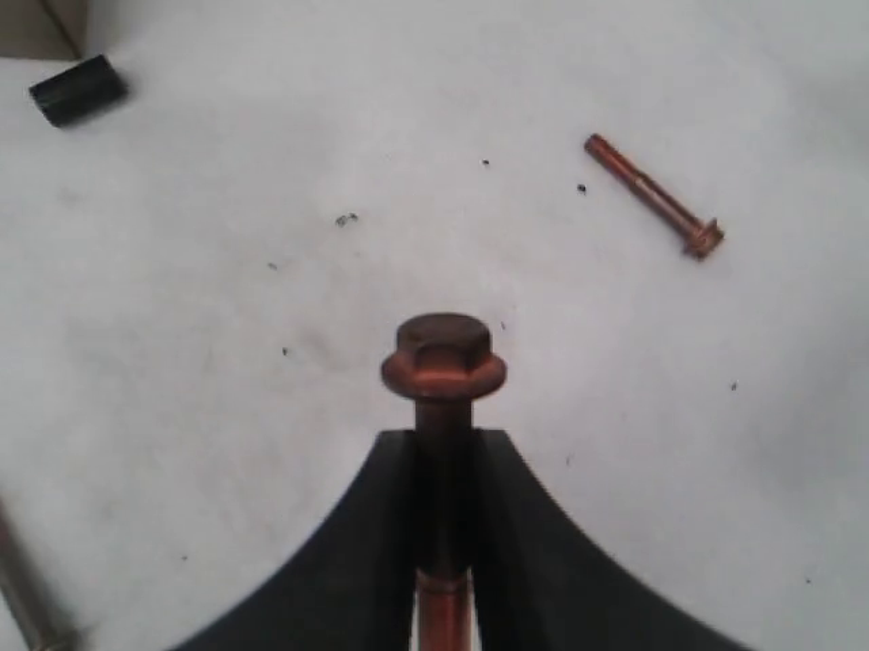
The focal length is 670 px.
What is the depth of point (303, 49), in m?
0.349
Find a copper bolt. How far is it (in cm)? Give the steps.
Pixel: (701, 236)
Opposite edges: (598, 134), (712, 248)
Size in the image = √((712 - 598)² + (248 - 134)²) = 161 px
Physical size ≈ 8.1 cm
Distance from the camera = focal length · physical size / size in the image = 670 · 8.1 / 161 = 33.7 cm
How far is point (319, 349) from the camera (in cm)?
29.8
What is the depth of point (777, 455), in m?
0.306
